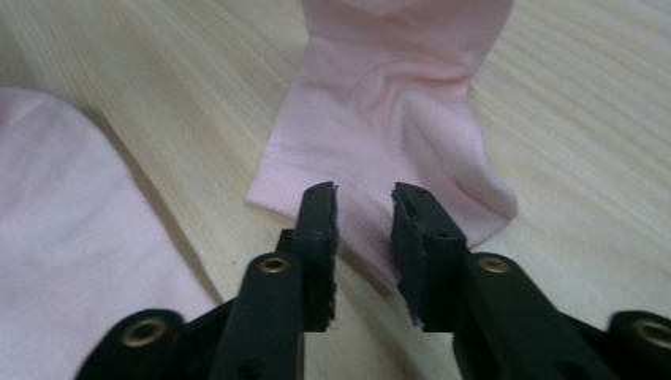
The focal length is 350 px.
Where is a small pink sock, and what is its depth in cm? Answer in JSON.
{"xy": [375, 129], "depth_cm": 11.7}
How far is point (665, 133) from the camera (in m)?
0.125
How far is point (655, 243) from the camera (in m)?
0.111
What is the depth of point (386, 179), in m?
0.106
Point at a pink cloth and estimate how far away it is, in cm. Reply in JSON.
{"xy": [94, 268], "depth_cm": 11.9}
